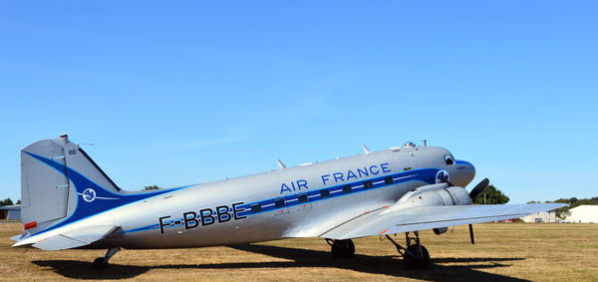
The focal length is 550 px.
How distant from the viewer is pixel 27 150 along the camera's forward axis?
16844mm

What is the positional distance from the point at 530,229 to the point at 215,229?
38.6m

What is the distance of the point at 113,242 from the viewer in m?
17.0

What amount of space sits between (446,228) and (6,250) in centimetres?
1917

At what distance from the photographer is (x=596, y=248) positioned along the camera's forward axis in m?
27.4

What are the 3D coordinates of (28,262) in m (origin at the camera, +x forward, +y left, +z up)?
(19.55, 9.60, -4.31)

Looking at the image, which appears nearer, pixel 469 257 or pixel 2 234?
pixel 469 257

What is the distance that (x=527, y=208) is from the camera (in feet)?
55.1

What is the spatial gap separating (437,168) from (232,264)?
29.7ft

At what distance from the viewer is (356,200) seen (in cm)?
2039

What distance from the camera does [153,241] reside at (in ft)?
57.0

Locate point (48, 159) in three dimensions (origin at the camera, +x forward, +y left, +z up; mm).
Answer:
(17031, 7749, -585)

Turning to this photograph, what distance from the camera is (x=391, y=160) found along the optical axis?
70.5 ft

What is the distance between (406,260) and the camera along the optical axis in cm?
1888

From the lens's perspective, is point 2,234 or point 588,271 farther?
point 2,234

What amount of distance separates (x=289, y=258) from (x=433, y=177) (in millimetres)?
6647

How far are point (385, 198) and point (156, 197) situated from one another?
847cm

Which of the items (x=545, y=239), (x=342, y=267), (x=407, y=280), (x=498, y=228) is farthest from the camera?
(x=498, y=228)

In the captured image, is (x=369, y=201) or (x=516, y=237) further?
(x=516, y=237)

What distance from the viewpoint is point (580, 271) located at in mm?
18391

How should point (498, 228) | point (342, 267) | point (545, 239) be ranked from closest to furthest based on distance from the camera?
point (342, 267) → point (545, 239) → point (498, 228)

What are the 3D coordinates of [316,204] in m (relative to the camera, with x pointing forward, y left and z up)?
(19.81, -0.63, -2.29)

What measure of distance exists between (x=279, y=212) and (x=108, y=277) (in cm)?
600
